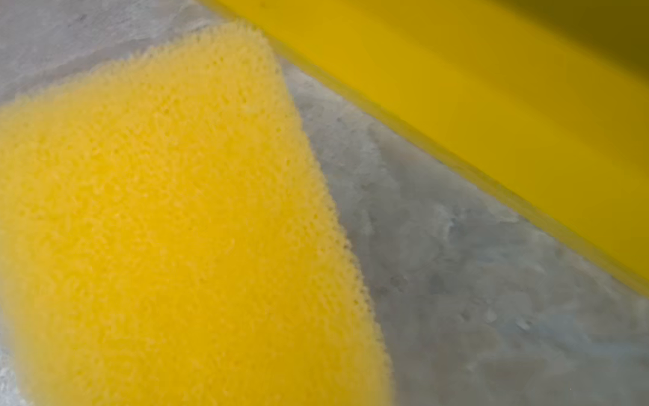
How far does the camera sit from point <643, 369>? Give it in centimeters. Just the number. 23.1
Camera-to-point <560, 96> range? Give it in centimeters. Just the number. 26.6
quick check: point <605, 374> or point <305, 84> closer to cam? point <605, 374>
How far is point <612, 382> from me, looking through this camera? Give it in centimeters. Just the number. 22.6
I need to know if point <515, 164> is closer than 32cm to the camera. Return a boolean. true
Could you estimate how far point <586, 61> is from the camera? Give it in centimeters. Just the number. 27.4
